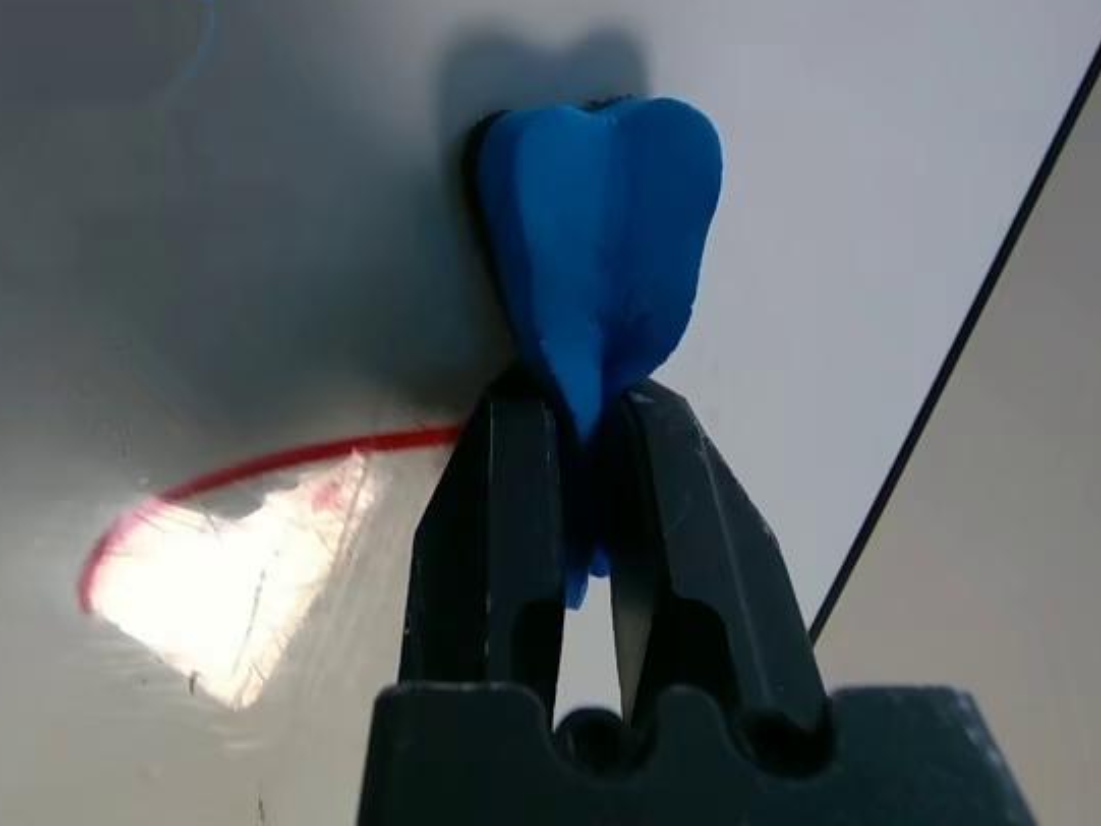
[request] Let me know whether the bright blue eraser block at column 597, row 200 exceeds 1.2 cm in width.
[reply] yes
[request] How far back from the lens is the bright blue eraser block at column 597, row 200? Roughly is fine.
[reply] 11 cm
